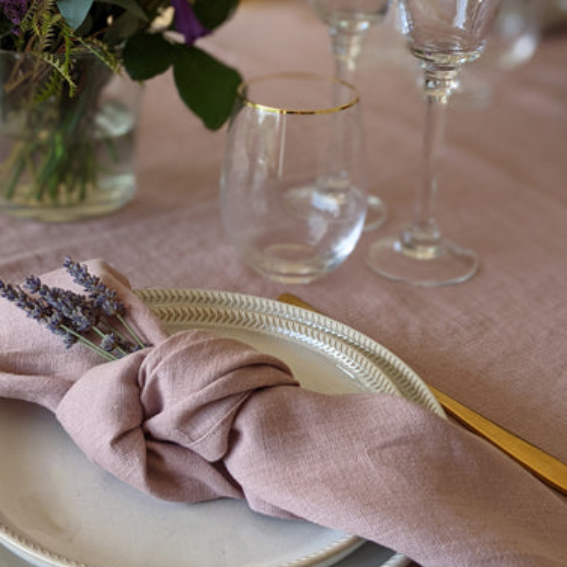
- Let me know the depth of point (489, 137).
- 99.5 centimeters
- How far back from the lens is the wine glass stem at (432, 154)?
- 80.9 centimeters
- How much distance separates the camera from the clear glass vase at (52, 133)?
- 83.1 centimeters
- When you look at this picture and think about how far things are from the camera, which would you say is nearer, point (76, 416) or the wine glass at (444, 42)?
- Point (76, 416)
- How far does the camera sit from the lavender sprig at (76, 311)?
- 64.6 centimeters
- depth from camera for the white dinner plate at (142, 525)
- 59.6 centimeters
